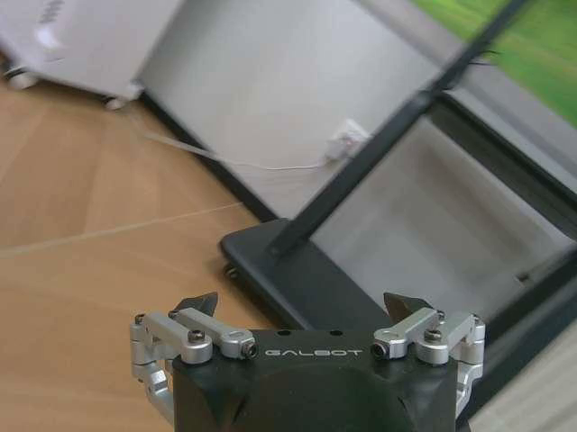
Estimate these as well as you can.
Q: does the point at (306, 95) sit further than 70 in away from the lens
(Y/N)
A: N.
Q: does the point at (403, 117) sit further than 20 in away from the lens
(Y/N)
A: Y.
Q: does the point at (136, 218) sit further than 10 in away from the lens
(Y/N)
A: Y.
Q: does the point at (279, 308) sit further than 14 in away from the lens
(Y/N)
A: Y.
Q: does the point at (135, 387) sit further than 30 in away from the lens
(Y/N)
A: N.
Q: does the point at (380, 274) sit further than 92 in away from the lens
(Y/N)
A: N.
